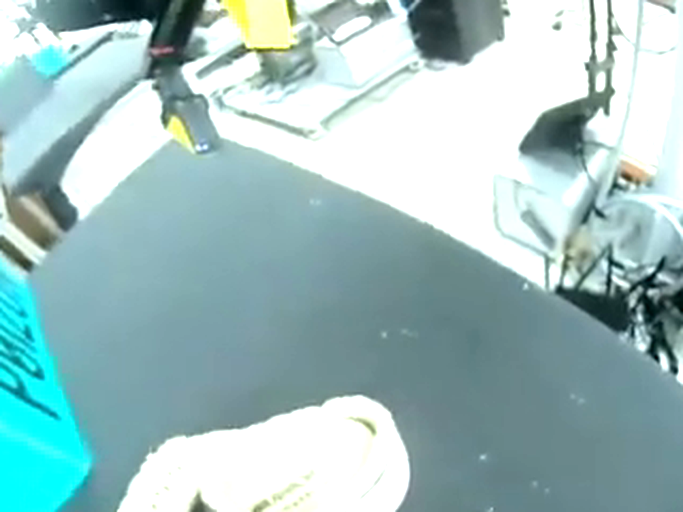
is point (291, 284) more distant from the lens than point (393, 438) yes
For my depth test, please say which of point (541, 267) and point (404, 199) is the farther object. point (404, 199)
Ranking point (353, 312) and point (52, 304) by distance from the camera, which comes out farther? point (52, 304)
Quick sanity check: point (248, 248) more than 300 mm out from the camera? yes
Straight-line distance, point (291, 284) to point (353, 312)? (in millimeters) 70
